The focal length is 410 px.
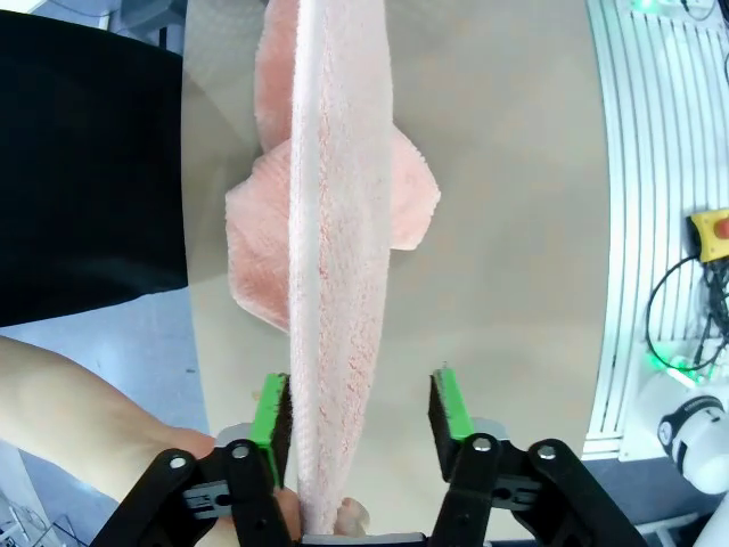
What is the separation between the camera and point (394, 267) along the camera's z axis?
0.533 metres

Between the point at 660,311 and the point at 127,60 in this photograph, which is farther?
the point at 660,311

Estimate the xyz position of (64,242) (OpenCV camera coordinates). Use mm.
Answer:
(-338, -43, 382)

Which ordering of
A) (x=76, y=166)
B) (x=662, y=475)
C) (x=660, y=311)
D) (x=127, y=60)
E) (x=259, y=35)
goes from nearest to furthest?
(x=76, y=166) < (x=127, y=60) < (x=259, y=35) < (x=660, y=311) < (x=662, y=475)

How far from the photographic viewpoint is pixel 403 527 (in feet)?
1.962

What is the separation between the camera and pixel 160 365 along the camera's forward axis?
1707 mm

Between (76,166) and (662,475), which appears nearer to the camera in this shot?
(76,166)

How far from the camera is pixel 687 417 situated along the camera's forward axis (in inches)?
18.43

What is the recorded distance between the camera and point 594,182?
1.515ft

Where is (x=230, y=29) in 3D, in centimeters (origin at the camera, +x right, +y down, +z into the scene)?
(-20.0, -37.9, 52.4)

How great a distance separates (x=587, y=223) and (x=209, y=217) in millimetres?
522

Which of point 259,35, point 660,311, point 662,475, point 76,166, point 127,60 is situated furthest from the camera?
point 662,475

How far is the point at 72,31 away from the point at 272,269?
1.329 ft

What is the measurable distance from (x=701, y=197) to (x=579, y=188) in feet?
1.080

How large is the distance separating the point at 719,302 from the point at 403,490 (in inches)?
25.04

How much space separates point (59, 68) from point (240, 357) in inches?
18.62

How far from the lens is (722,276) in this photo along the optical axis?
0.533 meters

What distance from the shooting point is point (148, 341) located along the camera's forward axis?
1700 millimetres

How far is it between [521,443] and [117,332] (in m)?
1.846

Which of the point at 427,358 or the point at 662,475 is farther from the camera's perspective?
the point at 662,475

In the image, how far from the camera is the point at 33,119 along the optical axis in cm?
31.4

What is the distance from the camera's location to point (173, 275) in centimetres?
58.3

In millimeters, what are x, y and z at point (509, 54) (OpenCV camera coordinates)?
(189, -292, 457)
